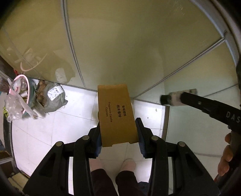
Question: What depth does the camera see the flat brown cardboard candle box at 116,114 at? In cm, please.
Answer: About 10.3 centimeters from the camera.

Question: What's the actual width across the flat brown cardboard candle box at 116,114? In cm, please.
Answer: Close to 3.8 centimeters.

